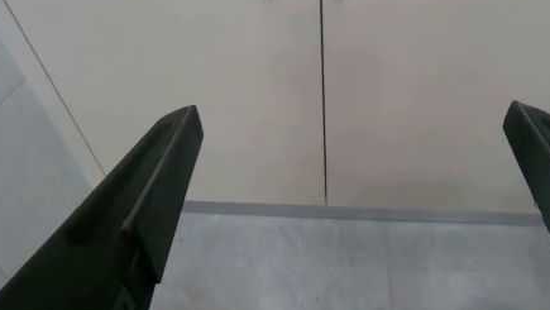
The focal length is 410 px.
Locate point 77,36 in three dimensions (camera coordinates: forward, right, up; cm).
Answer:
(54.8, -25.4, 15.4)

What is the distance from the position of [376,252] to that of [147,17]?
563 millimetres

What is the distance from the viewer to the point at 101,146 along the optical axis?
27.24 inches

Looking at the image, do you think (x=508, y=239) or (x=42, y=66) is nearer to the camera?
(x=42, y=66)

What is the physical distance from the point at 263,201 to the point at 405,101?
322mm

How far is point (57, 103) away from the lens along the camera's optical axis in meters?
0.636

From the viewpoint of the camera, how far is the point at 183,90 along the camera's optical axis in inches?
23.17

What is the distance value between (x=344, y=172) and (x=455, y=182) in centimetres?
18.9

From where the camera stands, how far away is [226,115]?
613 mm

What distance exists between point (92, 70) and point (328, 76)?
323 millimetres

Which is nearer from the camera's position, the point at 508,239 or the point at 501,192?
the point at 501,192

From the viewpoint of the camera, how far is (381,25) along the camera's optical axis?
1.562 ft

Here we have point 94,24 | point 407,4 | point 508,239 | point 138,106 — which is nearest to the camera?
point 407,4

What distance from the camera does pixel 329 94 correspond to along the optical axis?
561 mm

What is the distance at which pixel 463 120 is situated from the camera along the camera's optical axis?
1.844 ft

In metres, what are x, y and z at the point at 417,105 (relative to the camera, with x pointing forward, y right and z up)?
(0.553, 0.199, 0.069)

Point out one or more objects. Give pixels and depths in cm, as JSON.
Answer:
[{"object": "cupboard doors", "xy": [330, 29], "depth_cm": 49.0}]

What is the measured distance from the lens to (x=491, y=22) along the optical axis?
45.1 cm
